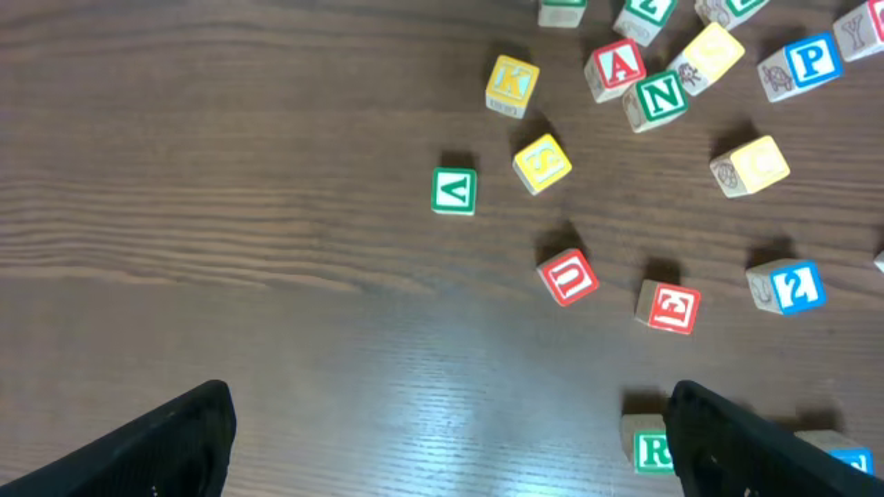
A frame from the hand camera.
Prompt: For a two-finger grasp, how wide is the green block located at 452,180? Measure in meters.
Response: approximately 0.030 m

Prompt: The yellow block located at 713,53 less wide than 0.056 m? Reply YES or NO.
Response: YES

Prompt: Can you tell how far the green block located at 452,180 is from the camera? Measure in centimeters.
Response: approximately 31.7 cm

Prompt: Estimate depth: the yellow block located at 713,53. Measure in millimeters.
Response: approximately 300 mm

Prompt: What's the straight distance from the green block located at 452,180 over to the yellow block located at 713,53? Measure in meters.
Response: approximately 0.195 m

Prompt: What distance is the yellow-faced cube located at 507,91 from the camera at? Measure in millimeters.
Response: approximately 314 mm

